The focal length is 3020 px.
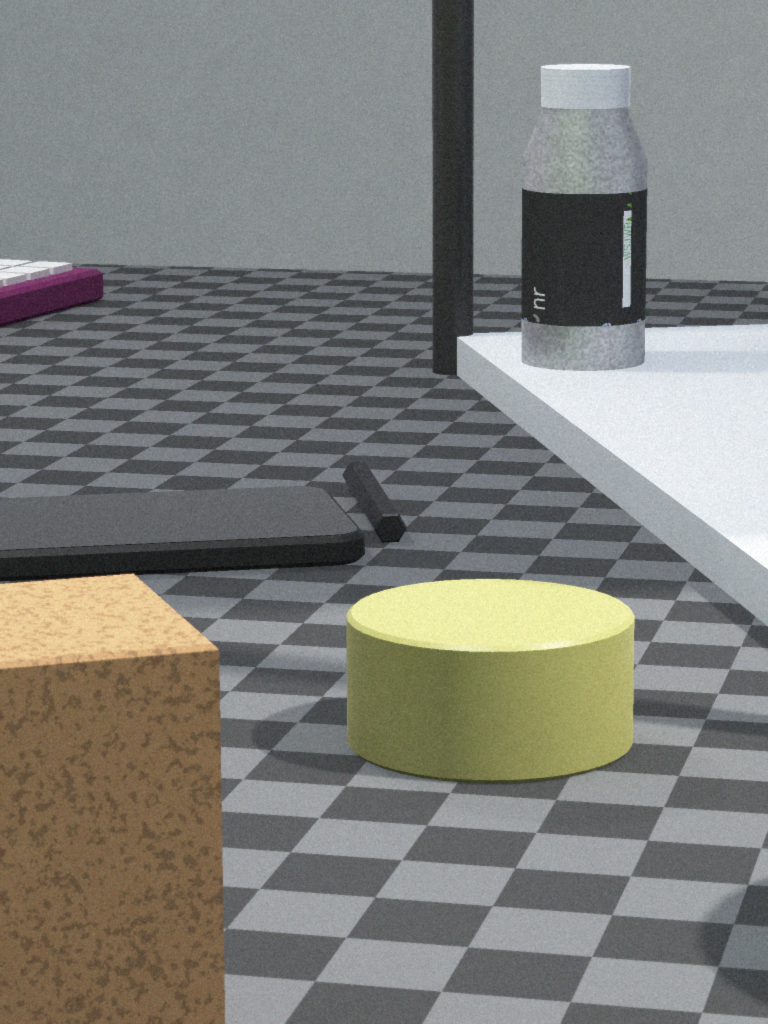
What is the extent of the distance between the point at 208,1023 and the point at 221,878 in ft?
0.07

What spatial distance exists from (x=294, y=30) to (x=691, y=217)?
51.7cm

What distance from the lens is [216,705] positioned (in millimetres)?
423

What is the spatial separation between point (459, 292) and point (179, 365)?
110 mm

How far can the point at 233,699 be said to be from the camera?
2.182 feet

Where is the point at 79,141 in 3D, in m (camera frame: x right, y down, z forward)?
(-0.352, -0.428, 3.491)

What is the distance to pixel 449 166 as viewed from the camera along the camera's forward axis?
107.8cm

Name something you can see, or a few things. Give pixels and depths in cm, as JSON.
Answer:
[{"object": "bottle", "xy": [584, 224], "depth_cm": 100.4}]

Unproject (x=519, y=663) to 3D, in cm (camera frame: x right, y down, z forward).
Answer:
(2.7, 3.0, 59.7)

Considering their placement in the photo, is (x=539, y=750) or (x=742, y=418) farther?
(x=742, y=418)

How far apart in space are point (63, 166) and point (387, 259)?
0.45 meters

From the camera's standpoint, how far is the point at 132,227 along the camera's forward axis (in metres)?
3.47

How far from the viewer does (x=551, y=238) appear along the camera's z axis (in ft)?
3.31

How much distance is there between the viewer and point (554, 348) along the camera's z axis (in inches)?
39.99

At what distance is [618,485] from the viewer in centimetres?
86.6

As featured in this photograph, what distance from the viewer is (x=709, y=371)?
3.322ft

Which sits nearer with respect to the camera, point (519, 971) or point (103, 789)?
point (103, 789)
